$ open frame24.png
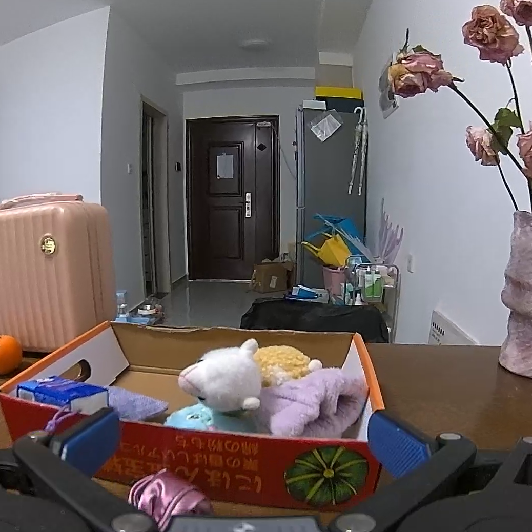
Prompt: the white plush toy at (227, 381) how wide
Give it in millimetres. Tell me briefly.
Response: 62 millimetres wide.

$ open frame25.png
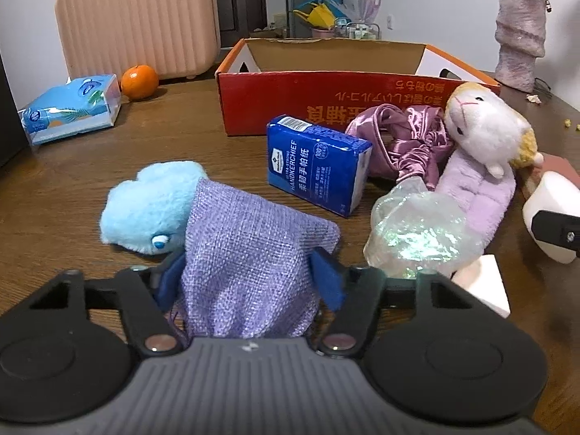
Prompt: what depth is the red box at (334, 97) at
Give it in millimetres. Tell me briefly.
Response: 286 millimetres or so.

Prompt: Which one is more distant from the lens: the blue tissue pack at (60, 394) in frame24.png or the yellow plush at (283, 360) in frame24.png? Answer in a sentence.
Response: The yellow plush, it's more distant.

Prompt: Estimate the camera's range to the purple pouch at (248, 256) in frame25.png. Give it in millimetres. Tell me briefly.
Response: About 138 millimetres.

